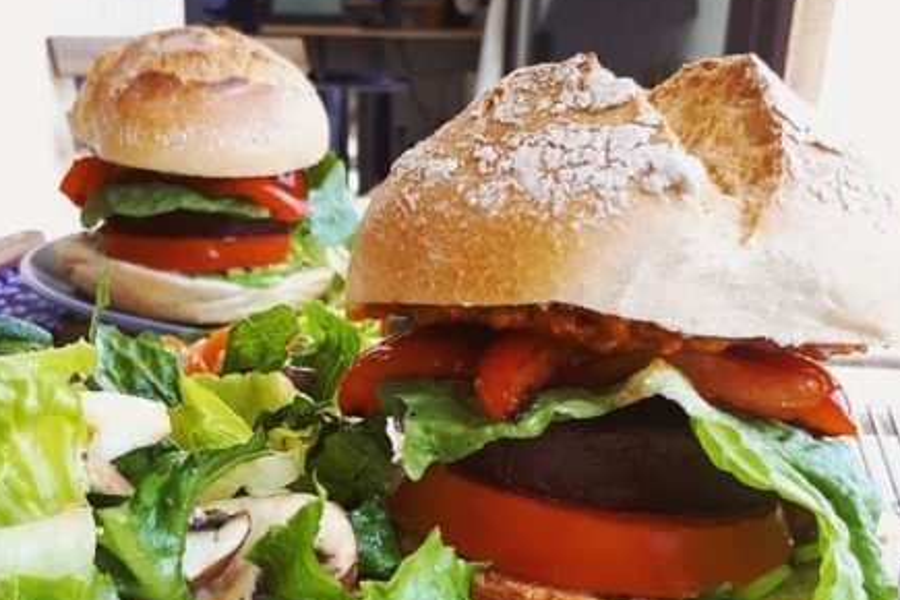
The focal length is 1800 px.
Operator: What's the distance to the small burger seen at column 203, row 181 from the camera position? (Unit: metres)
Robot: 0.679m.
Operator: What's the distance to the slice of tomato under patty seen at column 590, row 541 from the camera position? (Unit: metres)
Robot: 0.376m.
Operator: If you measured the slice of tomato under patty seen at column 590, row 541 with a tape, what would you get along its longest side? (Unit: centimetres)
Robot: 8.3cm.
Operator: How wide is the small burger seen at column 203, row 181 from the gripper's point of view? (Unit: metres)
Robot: 0.112m.
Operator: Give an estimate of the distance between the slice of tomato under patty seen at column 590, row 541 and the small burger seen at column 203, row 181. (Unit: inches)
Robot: 13.7in.
